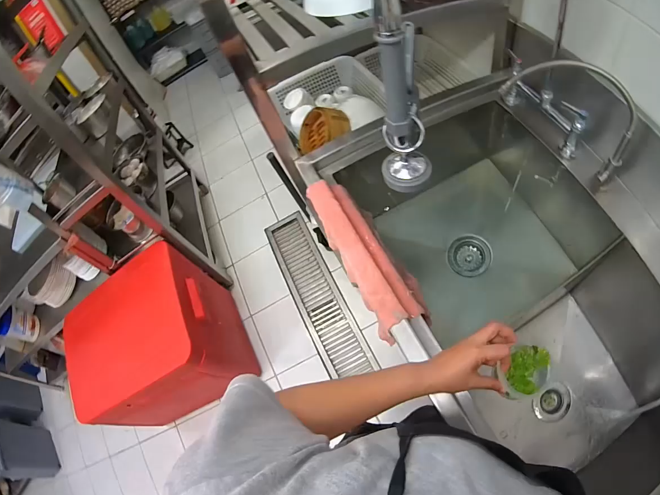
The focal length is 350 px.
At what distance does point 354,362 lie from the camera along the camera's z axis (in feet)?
4.38

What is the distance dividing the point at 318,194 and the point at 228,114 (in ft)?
7.02

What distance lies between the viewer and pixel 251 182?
6.338 feet

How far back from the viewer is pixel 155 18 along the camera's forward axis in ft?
8.09

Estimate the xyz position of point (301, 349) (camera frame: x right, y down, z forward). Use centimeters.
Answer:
(-12.5, 42.6, 141.7)

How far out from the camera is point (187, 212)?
1.63 meters

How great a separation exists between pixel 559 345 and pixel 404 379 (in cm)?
66.9

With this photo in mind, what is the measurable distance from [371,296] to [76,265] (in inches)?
50.94

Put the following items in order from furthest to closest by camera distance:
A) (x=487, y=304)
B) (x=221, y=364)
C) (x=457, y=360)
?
(x=221, y=364), (x=487, y=304), (x=457, y=360)

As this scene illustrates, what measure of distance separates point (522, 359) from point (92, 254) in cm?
132.3

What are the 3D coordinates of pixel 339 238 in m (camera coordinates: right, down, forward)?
(0.017, -0.016, 0.612)

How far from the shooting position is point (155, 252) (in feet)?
3.70

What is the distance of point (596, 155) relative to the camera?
1.912 feet

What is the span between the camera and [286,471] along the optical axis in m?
0.17

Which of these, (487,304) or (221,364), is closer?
(487,304)

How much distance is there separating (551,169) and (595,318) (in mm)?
411

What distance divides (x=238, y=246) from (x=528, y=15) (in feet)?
5.18

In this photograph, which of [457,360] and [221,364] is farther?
[221,364]

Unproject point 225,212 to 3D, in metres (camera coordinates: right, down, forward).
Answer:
(-0.580, -0.196, 1.851)

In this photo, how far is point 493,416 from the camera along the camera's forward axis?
0.74m

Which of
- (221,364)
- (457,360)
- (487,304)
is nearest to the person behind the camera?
(457,360)

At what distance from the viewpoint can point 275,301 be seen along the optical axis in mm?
1534
